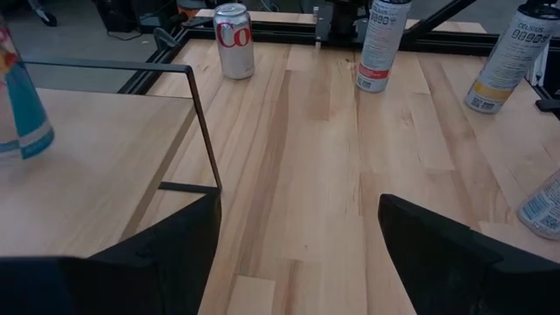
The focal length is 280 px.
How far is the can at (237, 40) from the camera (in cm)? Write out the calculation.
Physical size ~ 6.2 cm
Edge pixels: (218, 43), (252, 39)
Apparent size = sqrt((252 - 218)**2 + (43 - 39)**2) = 34 px
Distance from the camera = focal length * physical size / apparent size = 280 * 6.2 / 34 = 51.1 cm
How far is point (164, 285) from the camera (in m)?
0.063
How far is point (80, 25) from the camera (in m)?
2.857
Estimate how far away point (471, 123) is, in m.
0.466
